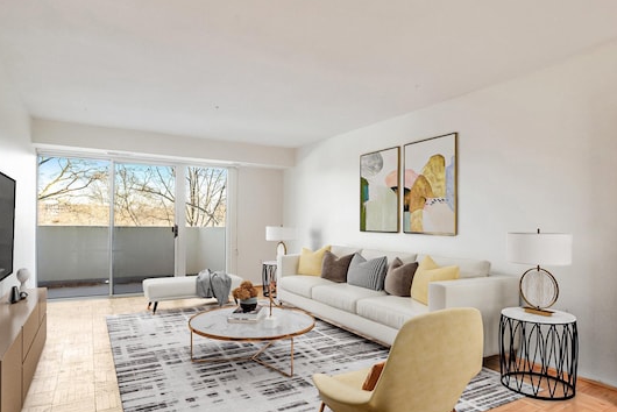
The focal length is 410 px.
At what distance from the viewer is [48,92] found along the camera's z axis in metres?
4.43

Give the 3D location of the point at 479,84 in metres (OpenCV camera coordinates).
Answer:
(1.66, -1.18, 3.90)

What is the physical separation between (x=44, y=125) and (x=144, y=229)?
81.1 inches

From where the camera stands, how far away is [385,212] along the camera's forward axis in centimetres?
525

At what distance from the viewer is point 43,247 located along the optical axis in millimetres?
6131

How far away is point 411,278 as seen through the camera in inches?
161

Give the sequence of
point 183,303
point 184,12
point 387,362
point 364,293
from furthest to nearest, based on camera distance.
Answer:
point 183,303
point 364,293
point 184,12
point 387,362

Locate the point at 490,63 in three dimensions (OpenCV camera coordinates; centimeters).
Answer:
(154, -120, 338)

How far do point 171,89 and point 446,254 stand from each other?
3376 mm

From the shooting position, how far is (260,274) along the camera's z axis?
7.63 meters

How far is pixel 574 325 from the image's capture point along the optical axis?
111 inches

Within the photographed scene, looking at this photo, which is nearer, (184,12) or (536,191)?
(184,12)

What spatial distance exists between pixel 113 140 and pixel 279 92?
120 inches

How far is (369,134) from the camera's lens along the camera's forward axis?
5.61 m

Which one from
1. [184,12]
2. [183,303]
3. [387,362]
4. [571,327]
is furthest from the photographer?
[183,303]

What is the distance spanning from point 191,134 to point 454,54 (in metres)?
4.37

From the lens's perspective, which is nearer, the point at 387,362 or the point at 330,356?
the point at 387,362

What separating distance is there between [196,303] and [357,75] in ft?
13.0

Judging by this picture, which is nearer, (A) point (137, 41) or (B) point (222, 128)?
(A) point (137, 41)

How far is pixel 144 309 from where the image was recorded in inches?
218

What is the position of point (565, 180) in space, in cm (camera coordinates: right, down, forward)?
(211, -20, 326)

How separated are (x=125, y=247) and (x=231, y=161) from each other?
219 cm

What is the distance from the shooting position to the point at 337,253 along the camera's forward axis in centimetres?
560
